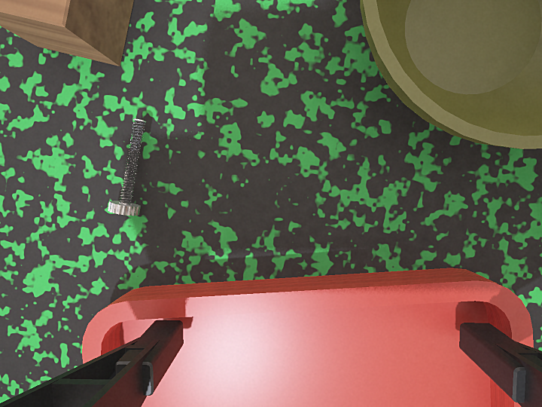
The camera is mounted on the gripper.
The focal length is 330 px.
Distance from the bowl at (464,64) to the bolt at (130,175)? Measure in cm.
11.0 cm
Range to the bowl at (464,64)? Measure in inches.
4.0 in
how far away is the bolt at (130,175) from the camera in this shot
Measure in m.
0.107 m
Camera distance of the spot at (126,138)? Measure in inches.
4.4 in
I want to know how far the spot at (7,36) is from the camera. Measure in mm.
112 mm
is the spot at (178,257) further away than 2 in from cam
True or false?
True
